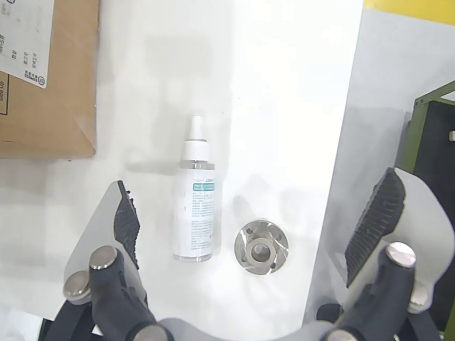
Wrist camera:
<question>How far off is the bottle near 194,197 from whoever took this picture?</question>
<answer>From the lens, the bottle near 194,197 is about 24.4 cm away.</answer>
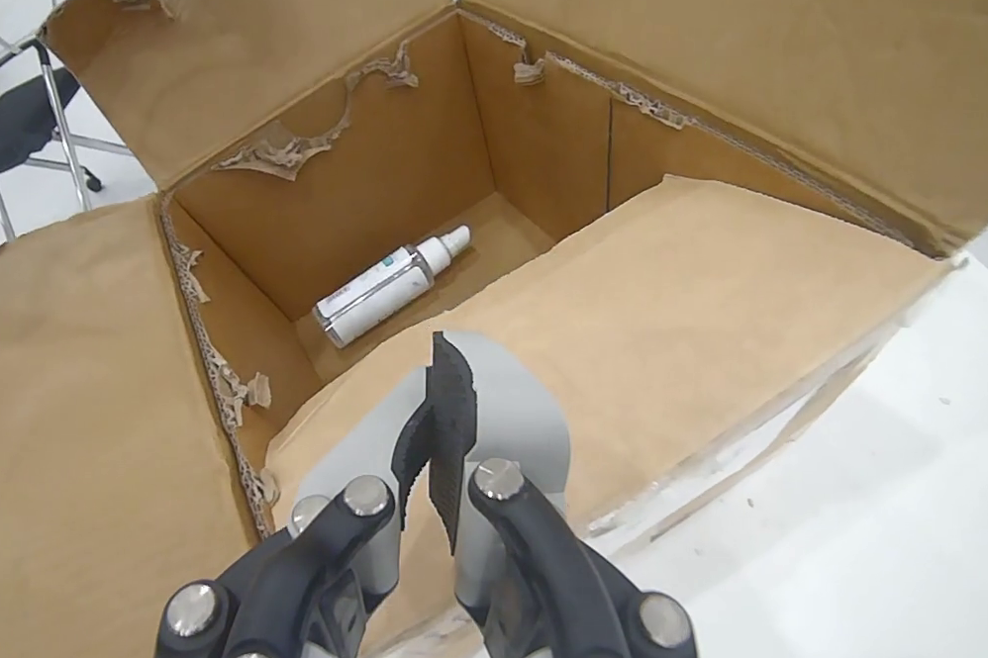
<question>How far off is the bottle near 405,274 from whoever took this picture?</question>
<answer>From the lens, the bottle near 405,274 is about 38.7 cm away.</answer>
